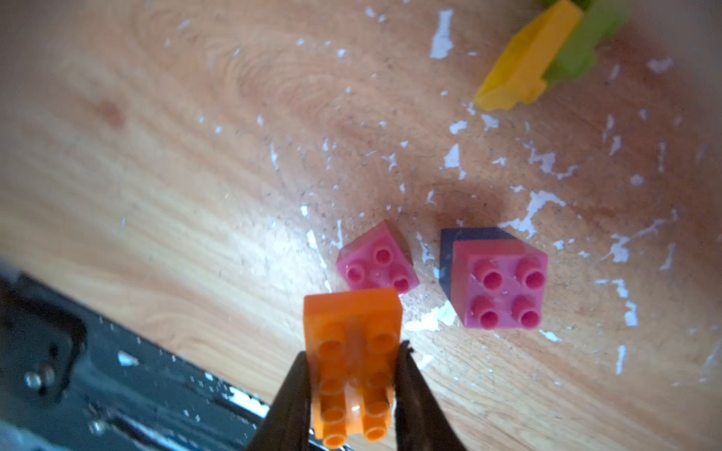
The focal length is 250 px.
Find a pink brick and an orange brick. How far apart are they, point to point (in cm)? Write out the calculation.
Pink brick: at (372, 264), depth ≈ 12.2 cm
Orange brick: at (352, 323), depth ≈ 7.9 cm
Offset in the image plane ≈ 1.4 cm
Depth offset = 12.2 - 7.9 = 4.3 cm
Straight-line distance = √(offset in the image plane² + depth offset²) = √(1.4² + 4.3²) = 4.5 cm
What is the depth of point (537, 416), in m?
0.162
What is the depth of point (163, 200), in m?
0.142
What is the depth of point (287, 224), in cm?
14.2
